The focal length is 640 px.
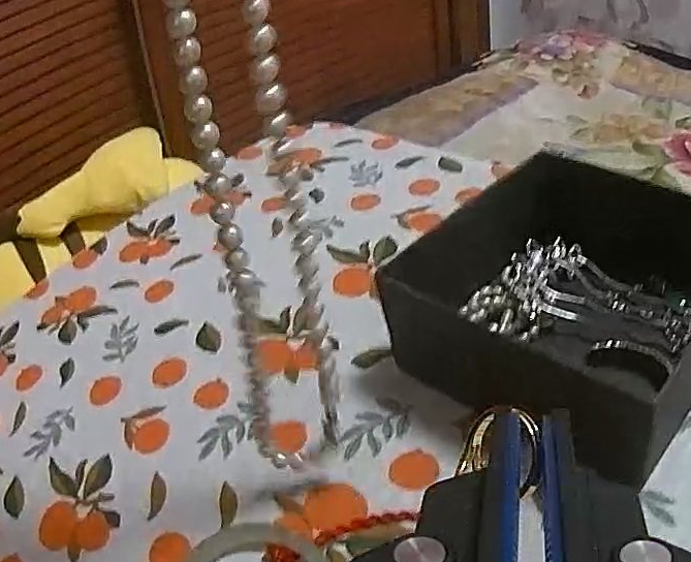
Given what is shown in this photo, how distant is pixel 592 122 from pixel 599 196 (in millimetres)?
929

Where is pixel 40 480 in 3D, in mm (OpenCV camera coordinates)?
(-162, 97, 288)

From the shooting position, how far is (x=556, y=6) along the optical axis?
209.2 centimetres

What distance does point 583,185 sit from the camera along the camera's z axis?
1.004 ft

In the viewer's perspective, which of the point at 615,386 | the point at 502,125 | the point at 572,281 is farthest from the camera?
the point at 502,125

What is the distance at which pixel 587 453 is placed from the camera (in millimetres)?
224

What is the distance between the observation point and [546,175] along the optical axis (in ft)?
1.04

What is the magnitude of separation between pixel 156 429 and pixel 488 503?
245mm

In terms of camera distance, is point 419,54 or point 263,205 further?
point 419,54

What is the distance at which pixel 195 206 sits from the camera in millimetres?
469

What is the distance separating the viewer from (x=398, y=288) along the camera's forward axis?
255mm

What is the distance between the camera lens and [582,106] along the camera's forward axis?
116.9 centimetres

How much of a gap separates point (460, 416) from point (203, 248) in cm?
22.5

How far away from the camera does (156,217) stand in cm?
46.9

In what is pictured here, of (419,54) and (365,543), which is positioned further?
(419,54)

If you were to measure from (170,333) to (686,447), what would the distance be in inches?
10.80

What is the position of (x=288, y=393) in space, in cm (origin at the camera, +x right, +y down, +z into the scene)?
(-2.8, 5.3, 30.2)

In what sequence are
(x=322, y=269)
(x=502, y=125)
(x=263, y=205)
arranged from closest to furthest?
(x=322, y=269)
(x=263, y=205)
(x=502, y=125)

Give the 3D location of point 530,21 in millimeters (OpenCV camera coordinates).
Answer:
(660, -996, 2208)

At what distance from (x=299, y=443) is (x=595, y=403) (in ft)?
0.43

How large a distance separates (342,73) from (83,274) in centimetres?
89.0

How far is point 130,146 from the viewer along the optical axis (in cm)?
73.6
